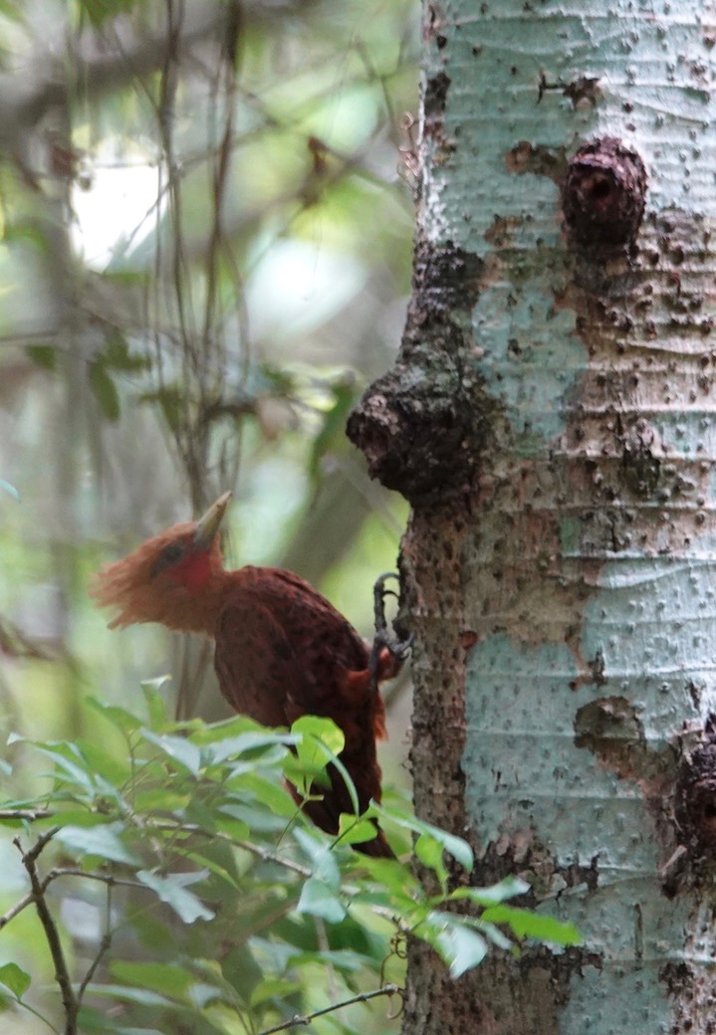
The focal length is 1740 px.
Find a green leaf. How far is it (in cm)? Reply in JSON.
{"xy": [533, 925], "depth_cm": 60.3}
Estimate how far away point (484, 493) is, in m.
0.749
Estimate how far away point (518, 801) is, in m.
0.731
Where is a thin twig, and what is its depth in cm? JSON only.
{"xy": [100, 950], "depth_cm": 68.2}
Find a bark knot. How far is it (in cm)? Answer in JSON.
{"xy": [604, 193], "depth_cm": 73.0}
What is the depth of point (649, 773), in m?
0.724
